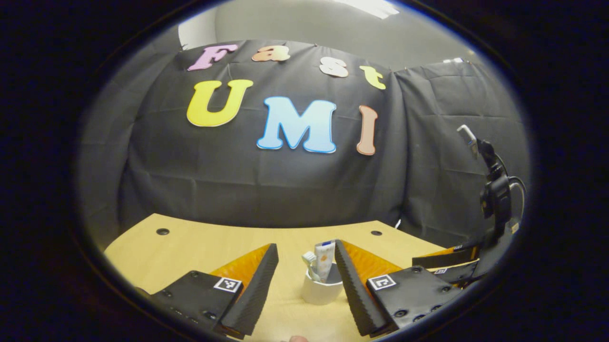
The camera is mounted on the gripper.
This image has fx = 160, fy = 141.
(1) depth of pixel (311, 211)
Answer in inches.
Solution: 34.5 in
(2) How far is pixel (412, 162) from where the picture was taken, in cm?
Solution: 101.1 cm
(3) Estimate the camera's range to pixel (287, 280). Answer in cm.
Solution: 30.9 cm
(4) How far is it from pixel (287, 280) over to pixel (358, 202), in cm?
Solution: 81.4 cm
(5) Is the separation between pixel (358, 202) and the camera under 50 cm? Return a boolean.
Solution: false
